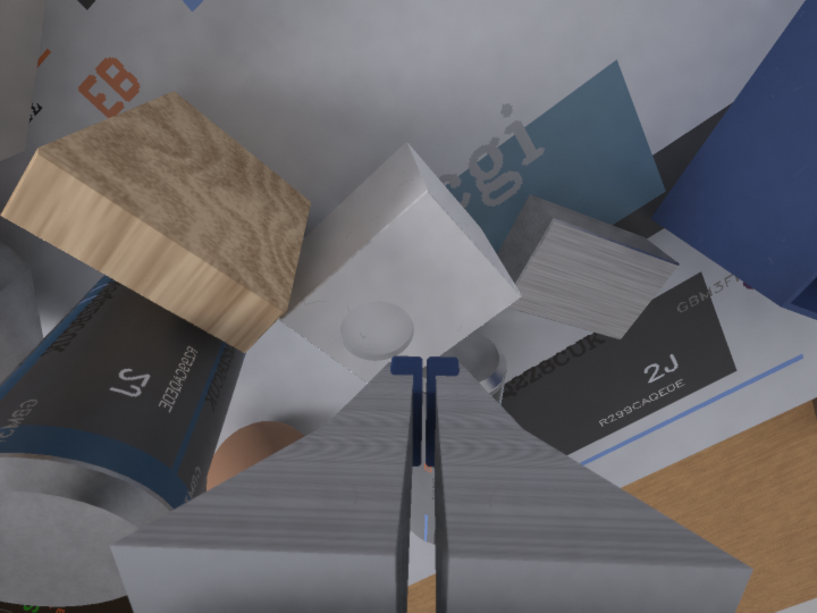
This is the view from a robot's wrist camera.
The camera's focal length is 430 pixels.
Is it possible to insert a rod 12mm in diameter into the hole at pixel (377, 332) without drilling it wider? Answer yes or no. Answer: yes
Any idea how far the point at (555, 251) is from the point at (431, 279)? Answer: roughly 66mm
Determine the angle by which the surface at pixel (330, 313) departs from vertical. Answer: roughly 90°
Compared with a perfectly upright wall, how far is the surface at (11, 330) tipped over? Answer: roughly 11°
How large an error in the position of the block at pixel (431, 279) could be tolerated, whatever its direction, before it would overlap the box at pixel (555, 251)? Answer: roughly 14mm
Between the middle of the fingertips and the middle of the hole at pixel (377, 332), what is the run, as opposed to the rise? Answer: roughly 19mm
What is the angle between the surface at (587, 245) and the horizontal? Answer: roughly 0°
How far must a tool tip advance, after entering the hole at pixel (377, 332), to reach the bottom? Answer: roughly 3mm
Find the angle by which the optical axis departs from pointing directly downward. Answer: roughly 34°
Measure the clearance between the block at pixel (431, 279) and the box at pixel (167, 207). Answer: roughly 8mm
